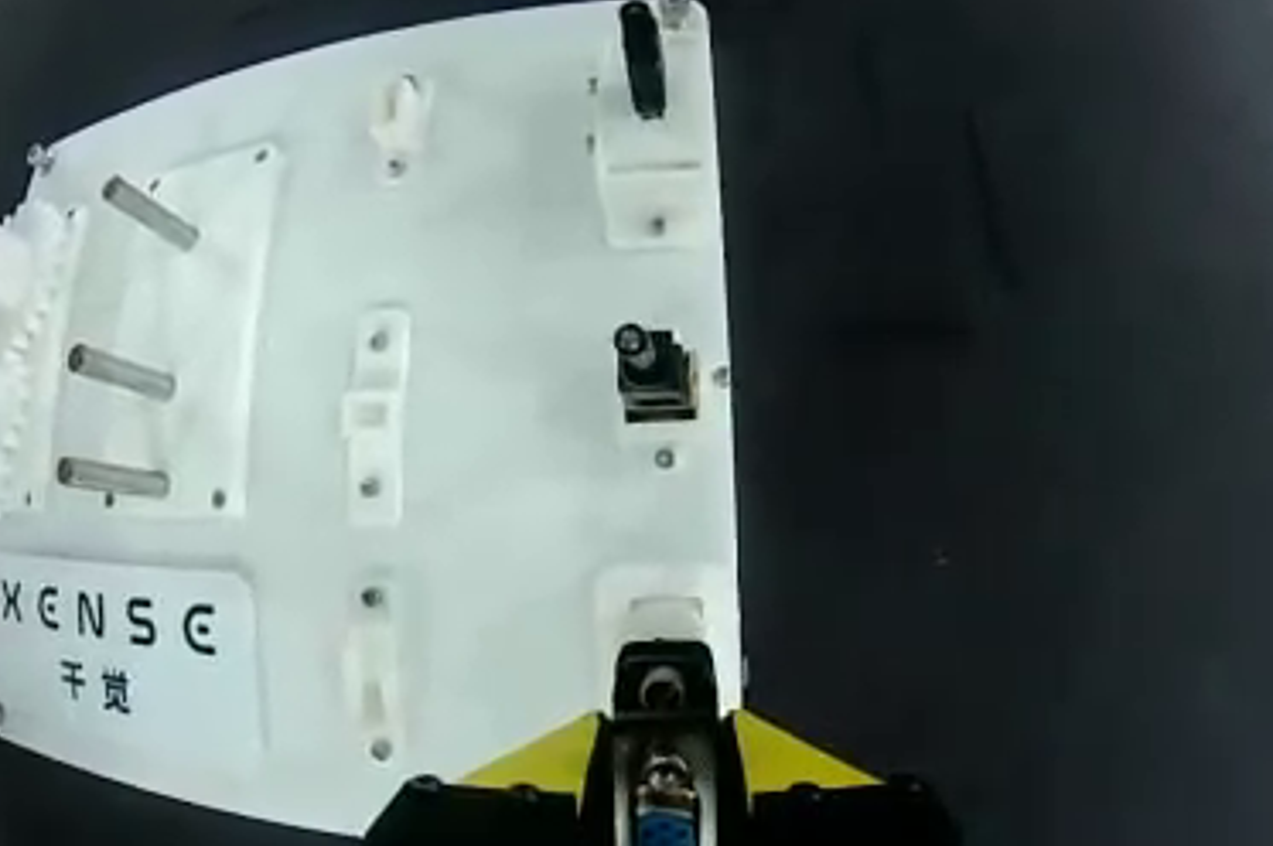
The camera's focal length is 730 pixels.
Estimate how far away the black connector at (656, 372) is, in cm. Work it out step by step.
Actual size ~ 2.1 cm
Edge pixels: (656, 329), (656, 421)
Apparent size = 421 - 329 = 92 px
Distance from the camera = focal length * actual size / apparent size = 730 * 2.1 / 92 = 16.7 cm
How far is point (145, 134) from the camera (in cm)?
19.8
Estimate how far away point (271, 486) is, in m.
0.181
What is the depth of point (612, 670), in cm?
17.5
